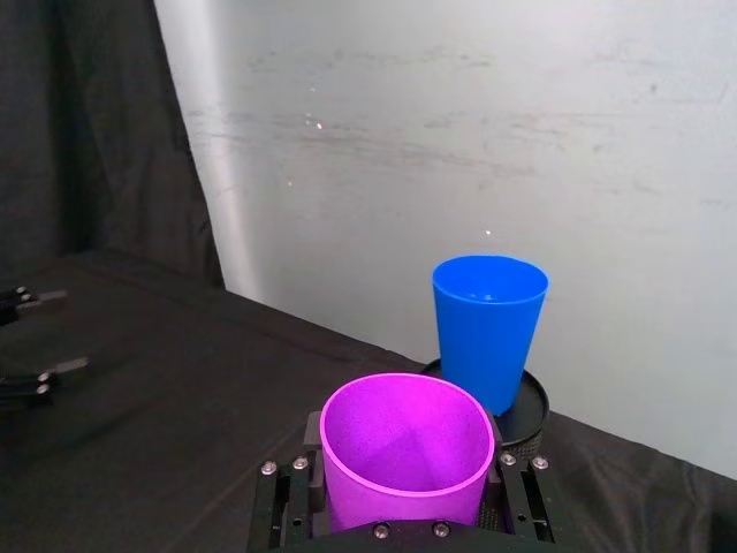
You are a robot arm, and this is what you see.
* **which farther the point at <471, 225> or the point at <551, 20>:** point at <471, 225>
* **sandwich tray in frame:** No.
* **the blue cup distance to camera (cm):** 23.0
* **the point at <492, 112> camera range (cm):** 62.3
